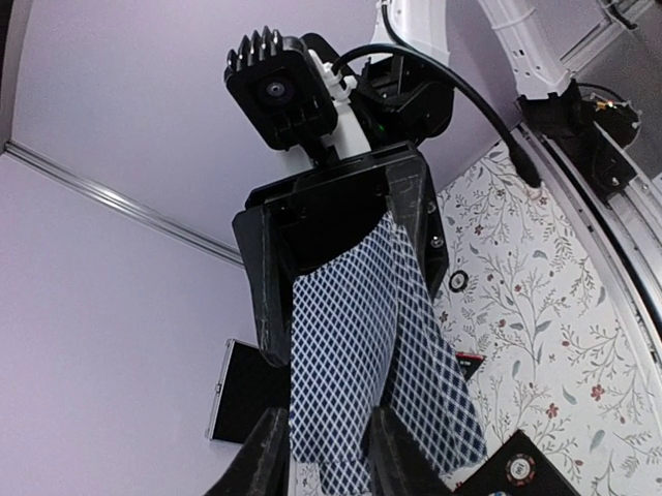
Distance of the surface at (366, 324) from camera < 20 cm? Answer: Yes
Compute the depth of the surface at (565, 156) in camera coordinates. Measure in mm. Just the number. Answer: 463
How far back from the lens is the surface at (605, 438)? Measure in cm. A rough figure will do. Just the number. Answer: 27
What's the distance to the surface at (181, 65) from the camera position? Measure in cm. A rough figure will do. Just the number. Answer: 56
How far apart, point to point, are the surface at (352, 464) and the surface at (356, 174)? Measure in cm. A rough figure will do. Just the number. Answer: 13
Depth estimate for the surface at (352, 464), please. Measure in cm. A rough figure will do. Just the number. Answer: 11
